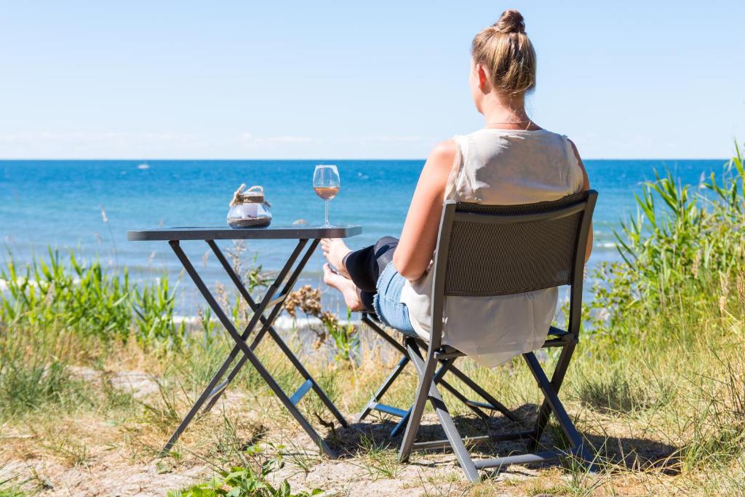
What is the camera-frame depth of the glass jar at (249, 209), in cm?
268.2
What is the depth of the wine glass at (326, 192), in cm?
275.6
